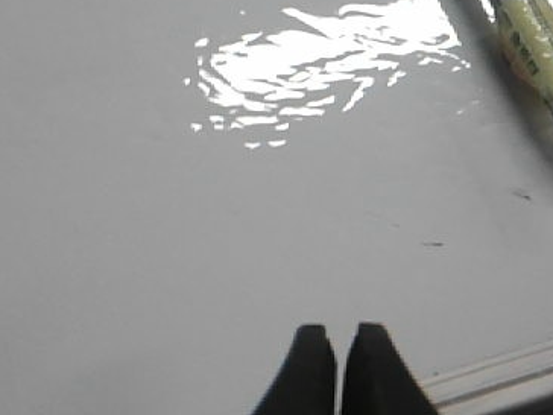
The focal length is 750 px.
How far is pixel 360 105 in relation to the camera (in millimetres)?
294

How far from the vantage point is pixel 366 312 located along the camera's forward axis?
0.274m

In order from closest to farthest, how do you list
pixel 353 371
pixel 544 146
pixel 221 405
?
pixel 353 371
pixel 221 405
pixel 544 146

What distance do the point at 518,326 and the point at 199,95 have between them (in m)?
0.149

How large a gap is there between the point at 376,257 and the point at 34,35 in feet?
0.521

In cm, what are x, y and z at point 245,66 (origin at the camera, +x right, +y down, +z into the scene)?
(-1.2, -5.6, 29.8)

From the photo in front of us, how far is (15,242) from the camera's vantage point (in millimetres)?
280

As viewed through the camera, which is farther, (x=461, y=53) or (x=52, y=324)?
(x=461, y=53)

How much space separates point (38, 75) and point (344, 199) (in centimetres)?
12.7

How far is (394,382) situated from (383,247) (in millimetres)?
188

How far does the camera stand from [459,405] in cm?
26.3

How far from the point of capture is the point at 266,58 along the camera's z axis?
0.299 m

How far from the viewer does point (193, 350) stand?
27.0 centimetres

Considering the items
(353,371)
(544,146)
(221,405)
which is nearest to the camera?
(353,371)

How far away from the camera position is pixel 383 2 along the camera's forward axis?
0.306 metres

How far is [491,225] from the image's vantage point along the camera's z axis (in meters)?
0.282

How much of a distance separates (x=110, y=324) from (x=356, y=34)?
147 mm

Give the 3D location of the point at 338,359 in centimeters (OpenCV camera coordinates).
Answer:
(2.1, 5.1, 25.4)

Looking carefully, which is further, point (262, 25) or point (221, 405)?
point (262, 25)

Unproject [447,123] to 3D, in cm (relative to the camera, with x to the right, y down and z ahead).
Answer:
(6.8, -3.3, 29.2)

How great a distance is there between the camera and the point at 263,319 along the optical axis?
10.75 inches

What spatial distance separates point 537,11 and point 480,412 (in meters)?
0.150
